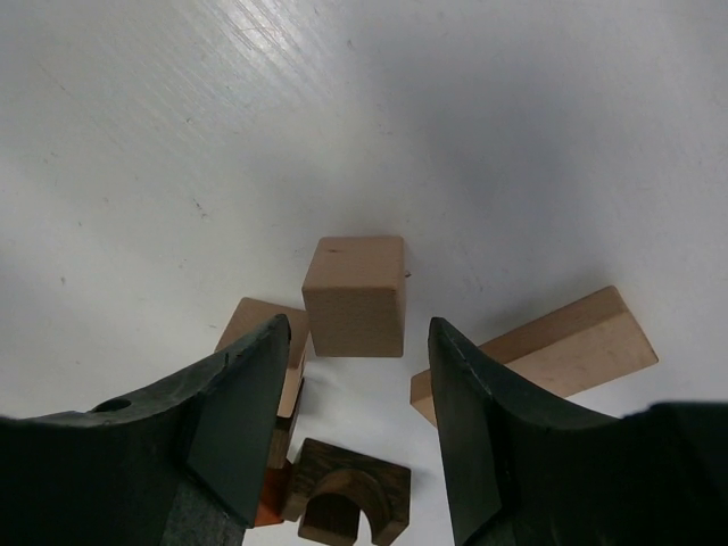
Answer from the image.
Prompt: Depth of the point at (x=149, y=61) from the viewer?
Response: Roughly 12.8 cm

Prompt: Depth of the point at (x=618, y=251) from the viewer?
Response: Roughly 14.7 cm

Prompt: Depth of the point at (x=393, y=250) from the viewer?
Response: Roughly 14.7 cm

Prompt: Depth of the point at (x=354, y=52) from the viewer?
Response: Roughly 12.1 cm

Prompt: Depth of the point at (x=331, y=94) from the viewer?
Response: Roughly 12.8 cm

